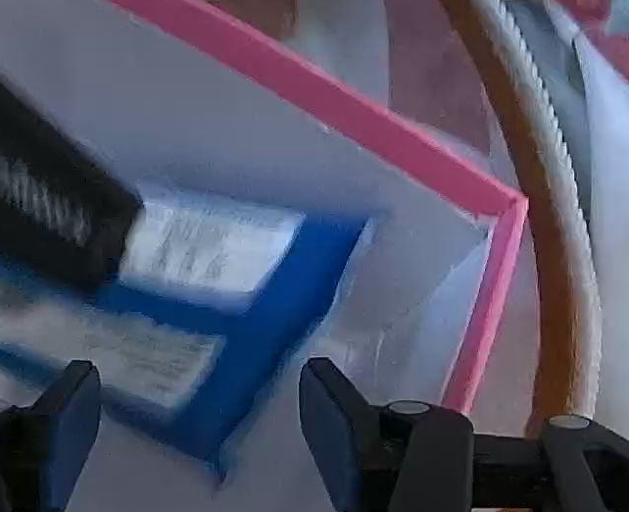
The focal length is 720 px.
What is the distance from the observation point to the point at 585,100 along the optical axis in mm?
177

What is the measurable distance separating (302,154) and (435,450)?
0.117 m

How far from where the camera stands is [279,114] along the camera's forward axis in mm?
185

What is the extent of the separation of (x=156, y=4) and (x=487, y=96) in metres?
0.095

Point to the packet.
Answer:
[207, 348]

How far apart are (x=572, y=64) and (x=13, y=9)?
0.515 ft

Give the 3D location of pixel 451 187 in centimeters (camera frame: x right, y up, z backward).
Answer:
(3.4, 1.7, -18.0)

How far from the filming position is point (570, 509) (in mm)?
75

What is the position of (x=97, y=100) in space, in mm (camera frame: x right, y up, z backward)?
(-65, 47, -210)

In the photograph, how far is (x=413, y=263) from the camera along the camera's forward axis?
20.6 centimetres

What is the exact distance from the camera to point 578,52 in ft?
0.564

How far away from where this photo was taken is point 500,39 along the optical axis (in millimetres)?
182

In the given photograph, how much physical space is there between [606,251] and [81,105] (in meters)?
0.160

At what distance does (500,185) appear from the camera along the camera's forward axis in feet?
0.571

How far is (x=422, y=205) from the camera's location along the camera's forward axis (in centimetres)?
18.8

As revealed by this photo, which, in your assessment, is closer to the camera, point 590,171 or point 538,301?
point 590,171
